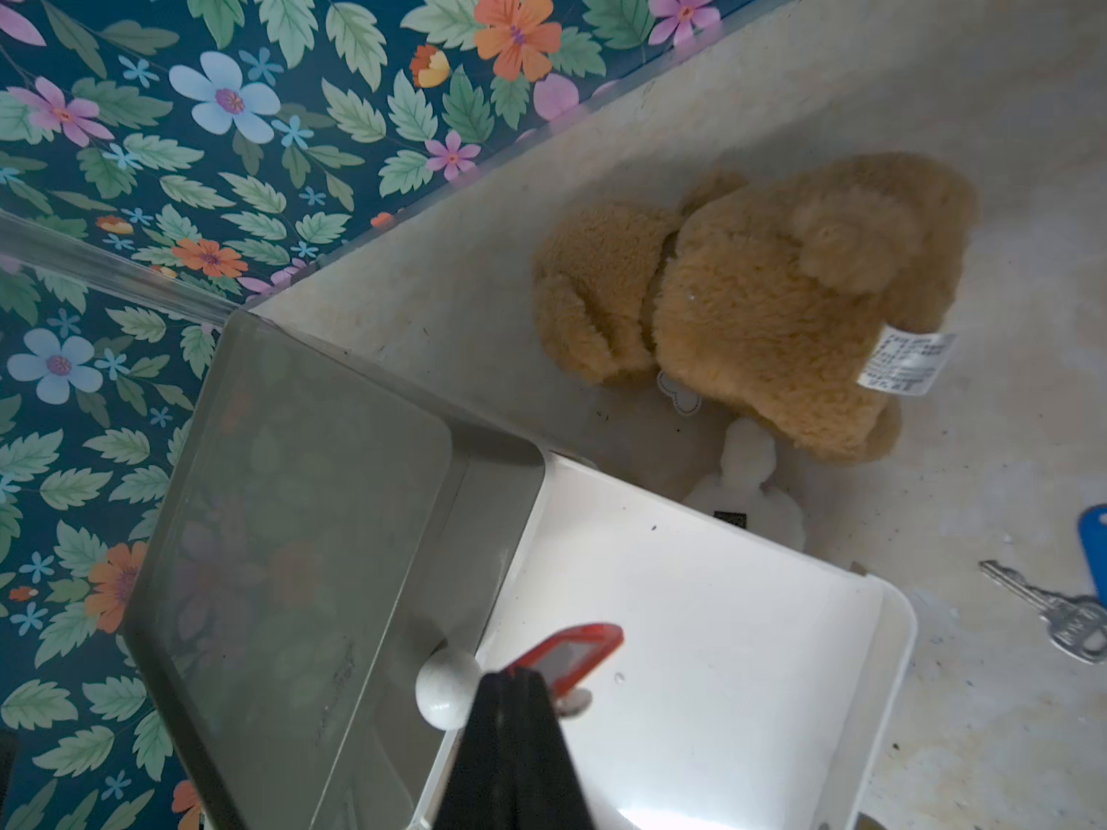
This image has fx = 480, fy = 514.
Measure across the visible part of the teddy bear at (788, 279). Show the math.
Physical size: about 18.5 cm
Opposite edges: (581, 210), (938, 329)
Size in pixels = sqrt((938 - 581)^2 + (329 - 210)^2) = 376 px
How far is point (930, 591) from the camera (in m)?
0.259
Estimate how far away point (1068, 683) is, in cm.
22.8
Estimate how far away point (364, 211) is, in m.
0.586
